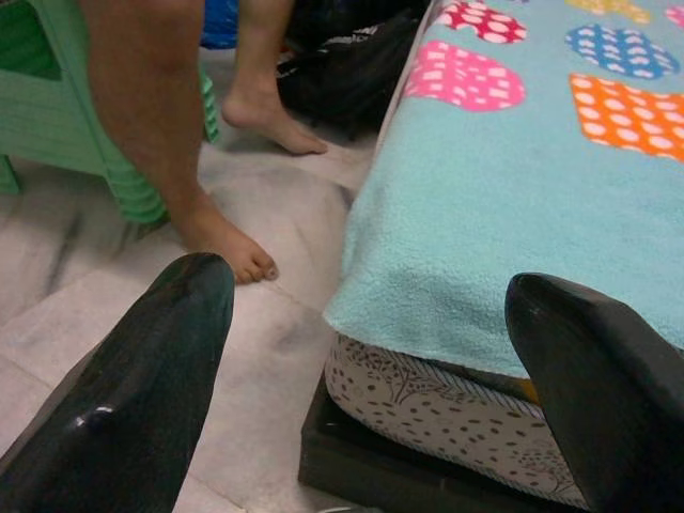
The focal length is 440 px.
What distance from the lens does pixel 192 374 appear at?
0.07m

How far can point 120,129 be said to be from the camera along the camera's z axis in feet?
1.66

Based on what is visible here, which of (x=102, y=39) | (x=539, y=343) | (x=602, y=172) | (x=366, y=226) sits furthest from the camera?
(x=102, y=39)

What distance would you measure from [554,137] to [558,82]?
0.11m

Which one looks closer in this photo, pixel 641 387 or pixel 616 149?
pixel 641 387

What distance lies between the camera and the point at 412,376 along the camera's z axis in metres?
0.29

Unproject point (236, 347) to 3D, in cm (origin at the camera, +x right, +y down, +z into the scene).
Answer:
(-17.2, 14.3, 67.4)

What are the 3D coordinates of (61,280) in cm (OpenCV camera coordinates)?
(-48.5, 4.2, 73.3)

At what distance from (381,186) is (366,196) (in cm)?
1.2

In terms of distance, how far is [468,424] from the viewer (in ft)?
1.03

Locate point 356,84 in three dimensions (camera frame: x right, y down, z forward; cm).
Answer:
(1.8, -35.4, 90.3)

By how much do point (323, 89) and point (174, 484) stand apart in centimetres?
98.4

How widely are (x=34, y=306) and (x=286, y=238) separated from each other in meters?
0.42

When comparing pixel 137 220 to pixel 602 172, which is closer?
pixel 602 172

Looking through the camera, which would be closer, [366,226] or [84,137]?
[366,226]

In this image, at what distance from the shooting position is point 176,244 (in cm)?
80.6

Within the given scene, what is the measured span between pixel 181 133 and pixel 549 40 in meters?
0.46

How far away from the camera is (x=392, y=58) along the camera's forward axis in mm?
863

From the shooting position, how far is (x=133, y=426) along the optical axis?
59 mm

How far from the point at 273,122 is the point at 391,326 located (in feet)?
2.42

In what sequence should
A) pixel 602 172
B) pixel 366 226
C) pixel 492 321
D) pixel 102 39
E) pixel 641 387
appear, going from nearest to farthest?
1. pixel 641 387
2. pixel 492 321
3. pixel 366 226
4. pixel 602 172
5. pixel 102 39

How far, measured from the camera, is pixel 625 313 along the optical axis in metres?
0.07

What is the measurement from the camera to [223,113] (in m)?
0.87
